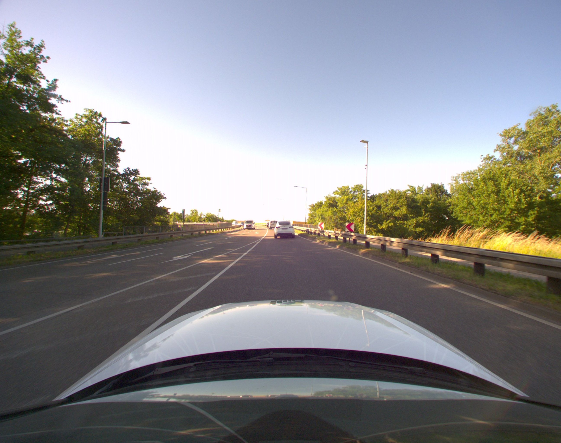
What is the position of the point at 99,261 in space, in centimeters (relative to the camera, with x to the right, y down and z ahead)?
(-787, 174, 892)

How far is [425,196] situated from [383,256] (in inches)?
1584

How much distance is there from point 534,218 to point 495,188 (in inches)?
329

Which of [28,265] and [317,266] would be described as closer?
[317,266]

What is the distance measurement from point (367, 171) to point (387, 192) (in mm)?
23215

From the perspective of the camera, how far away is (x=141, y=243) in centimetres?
1477

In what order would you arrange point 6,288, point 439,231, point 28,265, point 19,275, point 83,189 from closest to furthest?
point 6,288
point 19,275
point 28,265
point 83,189
point 439,231

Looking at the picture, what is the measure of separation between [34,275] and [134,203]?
48.8ft

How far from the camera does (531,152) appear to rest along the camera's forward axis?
160 ft

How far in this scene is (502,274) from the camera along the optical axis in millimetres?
5222

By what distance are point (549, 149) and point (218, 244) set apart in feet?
200

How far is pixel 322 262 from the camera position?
25.8 ft

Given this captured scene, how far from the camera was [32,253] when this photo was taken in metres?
9.09

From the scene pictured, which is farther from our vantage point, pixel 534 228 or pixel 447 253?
pixel 534 228

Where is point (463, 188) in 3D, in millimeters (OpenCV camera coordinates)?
(30394, -5377, 35735)

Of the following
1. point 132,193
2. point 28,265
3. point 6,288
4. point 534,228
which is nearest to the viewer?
point 6,288

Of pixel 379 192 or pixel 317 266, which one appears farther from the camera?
pixel 379 192

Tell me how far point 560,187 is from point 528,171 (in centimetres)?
738

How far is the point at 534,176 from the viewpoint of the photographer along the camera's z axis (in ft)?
132

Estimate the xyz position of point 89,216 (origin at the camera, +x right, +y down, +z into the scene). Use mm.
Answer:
(-14718, -304, 15869)

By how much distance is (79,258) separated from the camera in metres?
9.94

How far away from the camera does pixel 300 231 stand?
2647 cm

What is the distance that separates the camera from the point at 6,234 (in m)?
12.3
